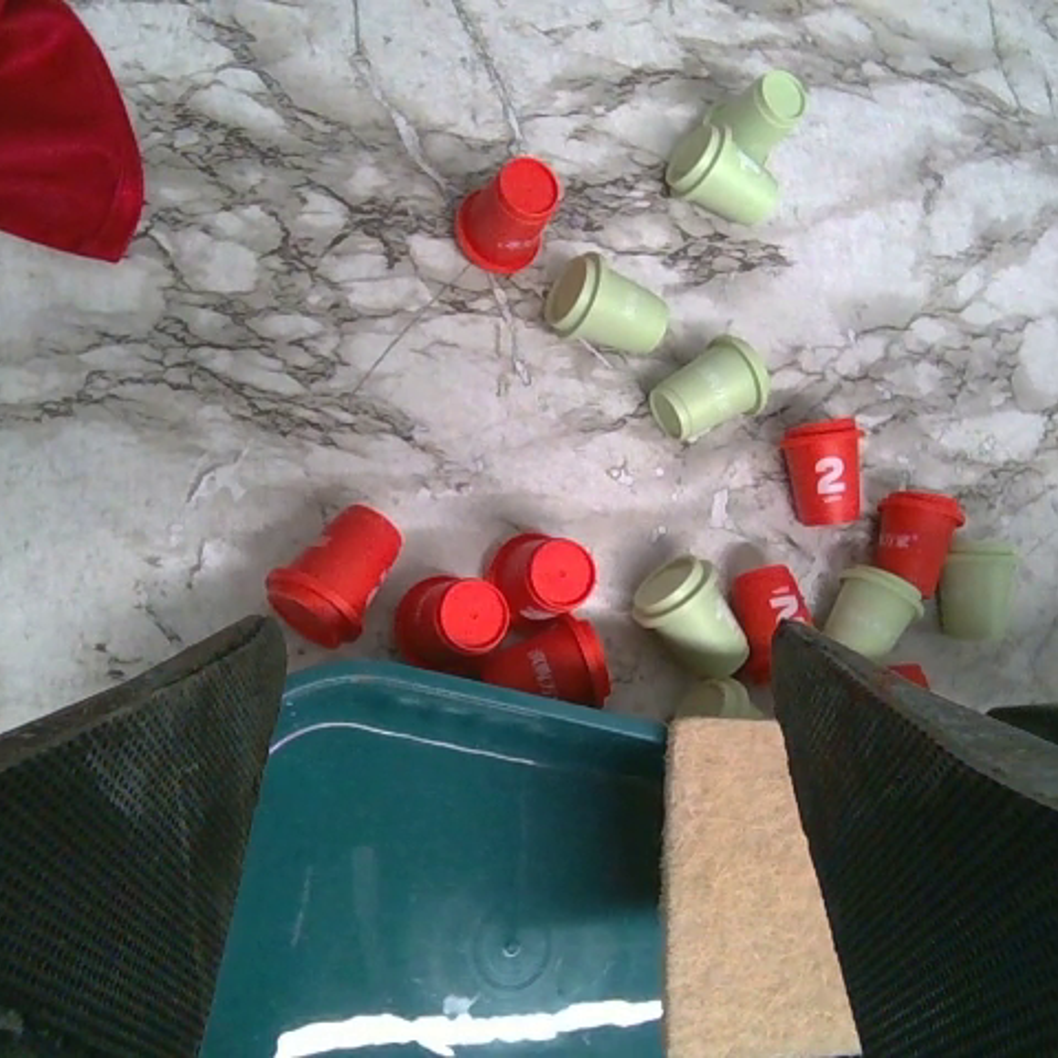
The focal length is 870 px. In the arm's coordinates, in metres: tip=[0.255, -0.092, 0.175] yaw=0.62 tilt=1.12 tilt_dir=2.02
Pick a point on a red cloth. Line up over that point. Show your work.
Red cloth: at (27, 153)
Going straight down, the gripper lands at: (389, 669)
Offset right in the picture ≈ -0.121 m
Offset up in the picture ≈ 0.175 m
Picture right, in the arm's axes = (cos(yaw), sin(yaw)) = (cos(0.62), sin(0.62)) = (0.814, 0.581)
Picture up, in the arm's axes = (-sin(yaw), cos(yaw)) = (-0.581, 0.814)
Move = offset right × picture right + offset up × picture up = -0.121 × (0.814, 0.581) + 0.175 × (-0.581, 0.814) = (-0.200, 0.072) m
Target = tip + move = (0.255, -0.092) + (-0.200, 0.072) = (0.055, -0.020) m
Distance to move = √((-0.200)² + 0.072²) = 0.213 m
Lined up before moving (within 0.02 m)? 0.213 ≥ 0.02, so no
